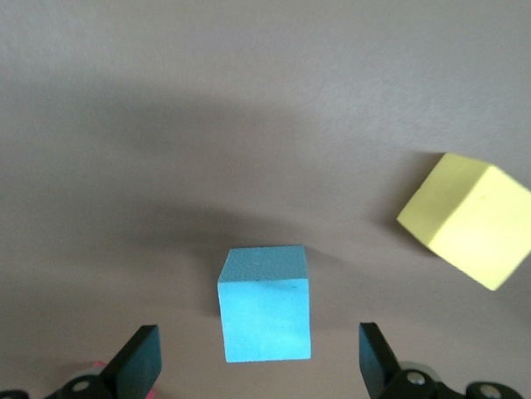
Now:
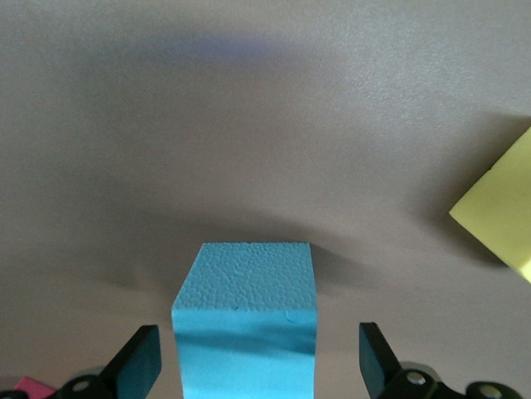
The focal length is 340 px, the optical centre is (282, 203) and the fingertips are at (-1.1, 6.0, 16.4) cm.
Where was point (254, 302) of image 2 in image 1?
[268, 277]
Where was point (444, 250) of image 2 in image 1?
[397, 245]
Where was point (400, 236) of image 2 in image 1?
[366, 237]
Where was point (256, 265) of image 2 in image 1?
[267, 258]
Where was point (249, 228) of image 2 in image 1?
[261, 236]
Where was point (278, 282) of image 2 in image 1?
[282, 266]
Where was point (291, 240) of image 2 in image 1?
[290, 244]
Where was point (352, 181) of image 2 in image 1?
[329, 200]
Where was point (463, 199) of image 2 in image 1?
[404, 209]
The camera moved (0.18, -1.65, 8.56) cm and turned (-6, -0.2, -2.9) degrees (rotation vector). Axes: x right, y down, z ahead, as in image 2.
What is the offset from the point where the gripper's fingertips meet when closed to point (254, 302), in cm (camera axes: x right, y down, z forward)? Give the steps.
Same point in image 1: (268, 277)
Lens distortion: small
With the camera's turn undone = (268, 277) rotated by (6, 0.2, 2.9) degrees = (267, 240)
Shift in y = 240 − 302 = -62 px
Pixels from centre = 240 − 203 = 37 px
Depth = (focal length × move down − pixels from centre × move ahead) / shift = (340 × (-1.65) − 37 × 8.56) / (-62) = (-561 − 316.72) / (-62) = -877.72 / (-62) = 14.2 cm
Right of the camera = (x − centre x) × depth / focal length = (254 − 282) × 14.2 / 340 = -1.2 cm
Down from the camera = (y − centre y) × depth / focal length = (302 − 203) × 14.2 / 340 = 4.1 cm
Offset = (right, down, depth) − fingertips = (-1.2, 4.1, 14.2) − (-1.1, 6.0, 16.4) = (-0.1, -1.9, -2.2) cm
Between the fingers? no
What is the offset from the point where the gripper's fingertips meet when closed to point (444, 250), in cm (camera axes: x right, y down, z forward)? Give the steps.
Same point in image 1: (397, 245)
Lens distortion: small
With the camera's turn undone = (397, 245) rotated by (6, 0.2, 2.9) degrees = (396, 215)
Shift in x = 396 − 444 = -48 px
Pixels from centre = 396 − 282 = 114 px
Depth = (focal length × move right − pixels from centre × move ahead) / shift = (340 × 0.18 − 114 × 8.56) / (-48) = (61.2 − 975.84) / (-48) = -914.64 / (-48) = 19.1 cm
Right of the camera = (x − centre x) × depth / focal length = (444 − 282) × 19.1 / 340 = 9.1 cm
Down from the camera = (y − centre y) × depth / focal length = (250 − 203) × 19.1 / 340 = 2.6 cm
Offset = (right, down, depth) − fingertips = (9.1, 2.6, 19.1) − (-1.1, 6.0, 16.4) = (10.2, -3.4, 2.7) cm
Between the fingers? no
